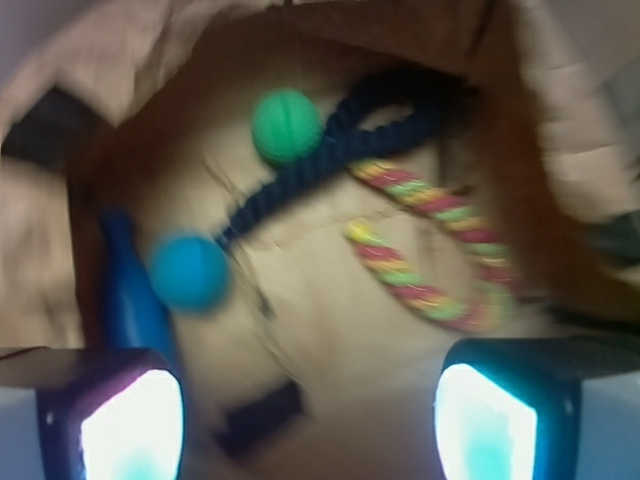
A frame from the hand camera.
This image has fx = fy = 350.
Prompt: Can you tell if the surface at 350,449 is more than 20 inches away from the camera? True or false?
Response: False.

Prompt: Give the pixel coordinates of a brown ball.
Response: No brown ball visible.

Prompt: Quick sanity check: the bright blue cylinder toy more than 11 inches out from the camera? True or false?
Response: False.

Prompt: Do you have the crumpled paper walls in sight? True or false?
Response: True.

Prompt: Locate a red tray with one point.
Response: Not in frame.

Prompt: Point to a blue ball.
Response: 189,272

